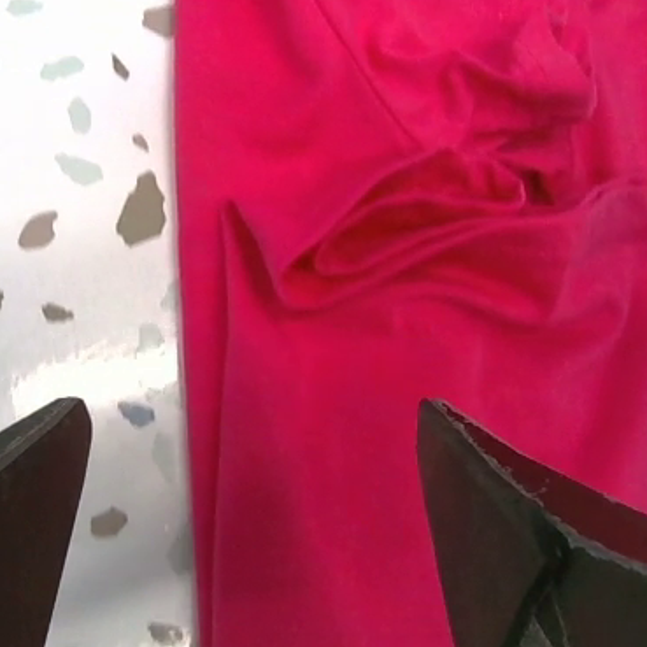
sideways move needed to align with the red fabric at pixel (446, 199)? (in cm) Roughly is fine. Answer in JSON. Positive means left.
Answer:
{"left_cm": -6}
